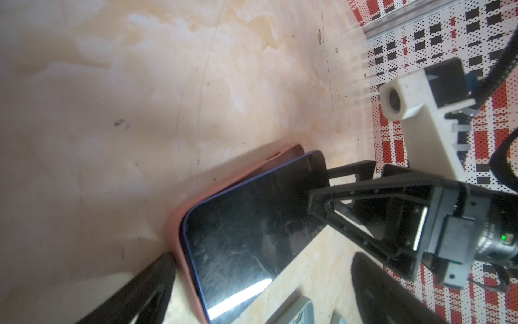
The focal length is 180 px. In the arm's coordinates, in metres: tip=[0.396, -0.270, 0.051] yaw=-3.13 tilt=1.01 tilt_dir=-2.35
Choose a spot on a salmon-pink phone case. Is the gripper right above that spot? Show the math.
Salmon-pink phone case: pixel (288, 151)
Going straight down, the gripper lands at: (232, 256)
Gap right in the picture: about 0.074 m
Gap up in the picture: about 0.073 m
Picture right, in the arm's axes = (cos(yaw), sin(yaw)) = (cos(-3.13), sin(-3.13)) = (-1.000, -0.012)
Picture up, in the arm's axes = (-sin(yaw), cos(yaw)) = (0.012, -1.000)
Move = gap right * picture right + gap up * picture up = 0.074 * (-1.000, -0.012) + 0.073 * (0.012, -1.000) = (-0.073, -0.074) m
Target = tip + move = (0.396, -0.270) + (-0.073, -0.074) = (0.323, -0.344) m
Length of the move = sqrt((-0.073)^2 + (-0.074)^2) = 0.104 m
Lined up (within 0.02 m)? 0.104 >= 0.02, so no
